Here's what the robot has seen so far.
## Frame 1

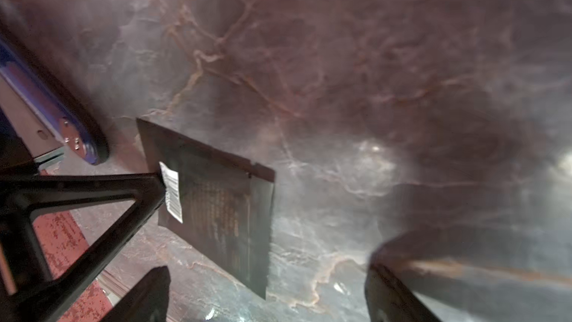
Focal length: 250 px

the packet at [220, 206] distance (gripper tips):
52 mm
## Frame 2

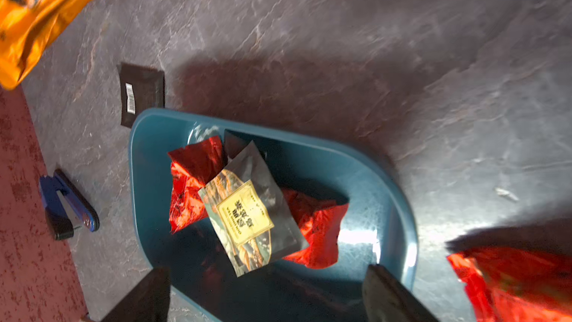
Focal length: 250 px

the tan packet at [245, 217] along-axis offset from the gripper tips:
90 mm
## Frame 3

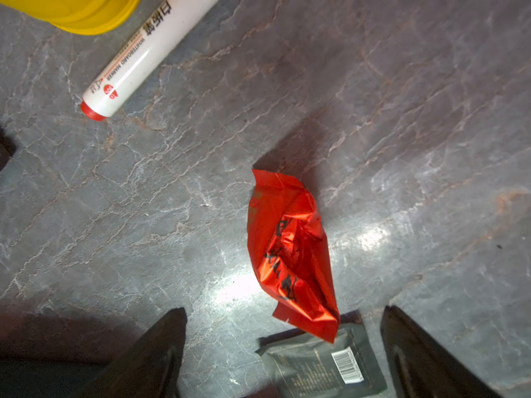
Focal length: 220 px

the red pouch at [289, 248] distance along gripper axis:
35 mm
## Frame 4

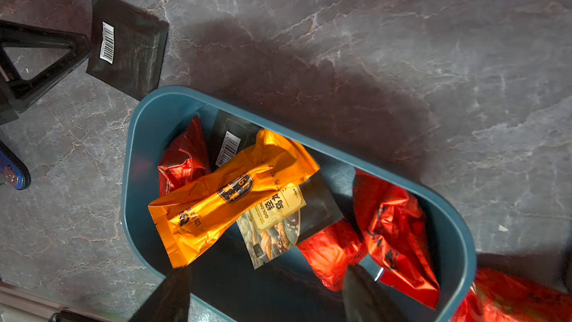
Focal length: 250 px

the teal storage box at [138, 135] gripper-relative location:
102 mm left, 0 mm up, 118 mm forward
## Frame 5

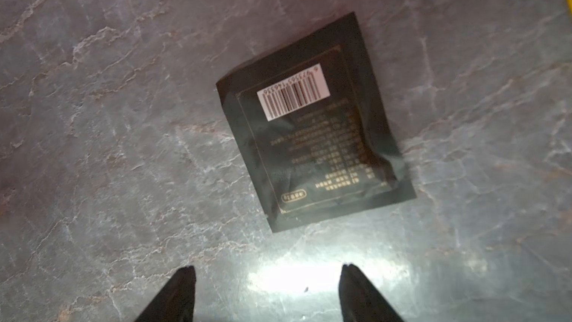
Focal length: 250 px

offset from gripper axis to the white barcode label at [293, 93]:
15 mm right, 47 mm up
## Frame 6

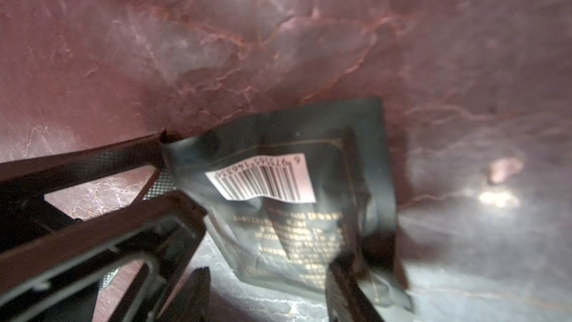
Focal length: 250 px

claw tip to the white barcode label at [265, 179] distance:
37 mm
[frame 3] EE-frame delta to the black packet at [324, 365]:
35 mm right, 113 mm down, 45 mm forward
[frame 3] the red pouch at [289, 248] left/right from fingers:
4 mm right
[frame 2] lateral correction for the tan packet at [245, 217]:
left
